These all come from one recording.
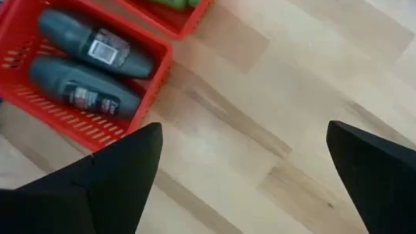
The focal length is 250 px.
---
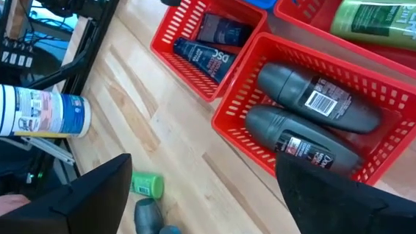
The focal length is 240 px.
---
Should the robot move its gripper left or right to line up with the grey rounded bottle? right
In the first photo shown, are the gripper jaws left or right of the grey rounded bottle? right
